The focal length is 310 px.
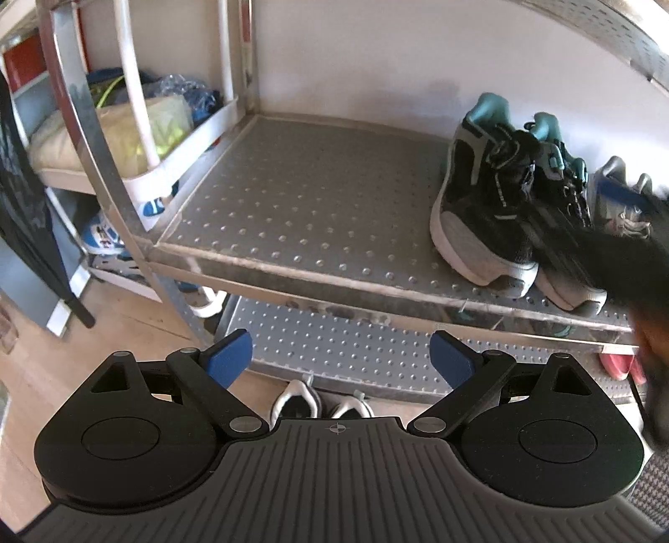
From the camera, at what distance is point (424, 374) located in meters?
0.473

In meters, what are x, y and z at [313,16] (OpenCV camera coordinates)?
(-0.037, -0.328, 0.320)

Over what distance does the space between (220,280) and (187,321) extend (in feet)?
0.476

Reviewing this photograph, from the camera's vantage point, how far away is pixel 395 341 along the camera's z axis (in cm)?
50.7

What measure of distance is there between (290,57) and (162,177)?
0.247m

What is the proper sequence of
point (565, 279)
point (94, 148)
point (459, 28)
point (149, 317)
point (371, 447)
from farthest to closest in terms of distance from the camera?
point (149, 317)
point (459, 28)
point (565, 279)
point (94, 148)
point (371, 447)

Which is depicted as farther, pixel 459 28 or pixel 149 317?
pixel 149 317

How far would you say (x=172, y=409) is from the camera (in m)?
0.062

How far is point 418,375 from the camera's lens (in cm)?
47.1

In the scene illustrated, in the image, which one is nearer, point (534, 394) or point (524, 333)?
point (534, 394)

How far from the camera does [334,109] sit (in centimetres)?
42.7

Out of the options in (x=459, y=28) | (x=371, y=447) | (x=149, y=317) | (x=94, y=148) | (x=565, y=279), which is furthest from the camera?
(x=149, y=317)

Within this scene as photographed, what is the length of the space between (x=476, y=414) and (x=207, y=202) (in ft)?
1.039

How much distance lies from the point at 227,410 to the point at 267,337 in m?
0.448

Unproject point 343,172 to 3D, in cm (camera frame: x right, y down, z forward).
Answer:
(0.3, -10.5, 35.2)

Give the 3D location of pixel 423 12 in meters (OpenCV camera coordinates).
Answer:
(0.104, -0.318, 0.290)

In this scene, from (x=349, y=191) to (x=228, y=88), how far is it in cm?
24.3

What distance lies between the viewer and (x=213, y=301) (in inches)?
19.15

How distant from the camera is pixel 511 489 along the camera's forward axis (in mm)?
38

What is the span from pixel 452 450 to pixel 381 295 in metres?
0.199

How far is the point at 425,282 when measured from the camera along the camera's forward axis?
26.3cm

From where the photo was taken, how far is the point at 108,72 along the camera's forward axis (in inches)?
13.79

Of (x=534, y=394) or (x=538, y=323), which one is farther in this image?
(x=538, y=323)
